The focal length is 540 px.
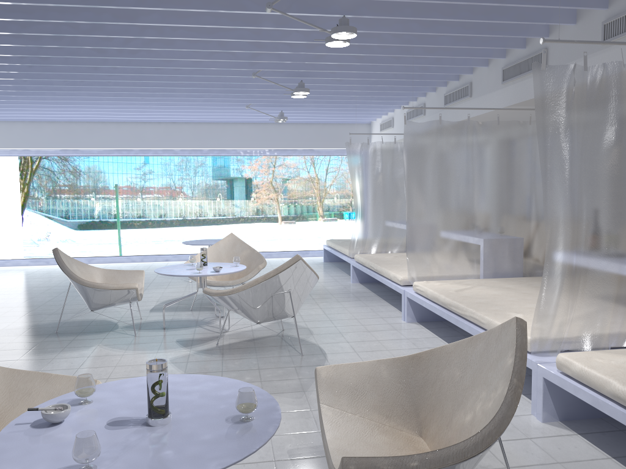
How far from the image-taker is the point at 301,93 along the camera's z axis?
568 centimetres

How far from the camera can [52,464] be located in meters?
1.39

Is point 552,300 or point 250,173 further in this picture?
point 250,173

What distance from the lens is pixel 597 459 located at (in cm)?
245

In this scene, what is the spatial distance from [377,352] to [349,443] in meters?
2.13

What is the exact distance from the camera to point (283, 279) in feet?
13.2

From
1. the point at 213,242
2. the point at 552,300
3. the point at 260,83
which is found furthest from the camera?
the point at 213,242

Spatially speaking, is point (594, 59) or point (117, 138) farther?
point (117, 138)

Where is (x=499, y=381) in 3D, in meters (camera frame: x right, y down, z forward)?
(0.63, 0.50, 1.83)

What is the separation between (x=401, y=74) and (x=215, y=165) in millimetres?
6114

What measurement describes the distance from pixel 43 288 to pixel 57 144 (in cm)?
316

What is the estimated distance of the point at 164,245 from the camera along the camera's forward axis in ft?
37.1

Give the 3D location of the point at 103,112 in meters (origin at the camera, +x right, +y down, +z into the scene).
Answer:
(-3.19, -1.86, 8.23)

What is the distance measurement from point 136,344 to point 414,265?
2.53m

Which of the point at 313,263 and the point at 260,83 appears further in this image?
the point at 313,263

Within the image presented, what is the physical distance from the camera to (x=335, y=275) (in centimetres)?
786

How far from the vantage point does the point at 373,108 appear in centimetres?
815

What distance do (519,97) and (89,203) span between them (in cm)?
887

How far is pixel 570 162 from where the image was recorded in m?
2.76

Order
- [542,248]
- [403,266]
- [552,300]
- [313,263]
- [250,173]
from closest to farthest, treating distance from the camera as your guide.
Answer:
1. [552,300]
2. [542,248]
3. [403,266]
4. [313,263]
5. [250,173]

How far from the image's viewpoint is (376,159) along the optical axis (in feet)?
23.5

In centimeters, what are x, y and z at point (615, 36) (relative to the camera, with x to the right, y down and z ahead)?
(203, -133, 364)

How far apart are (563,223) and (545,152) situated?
1.25 ft
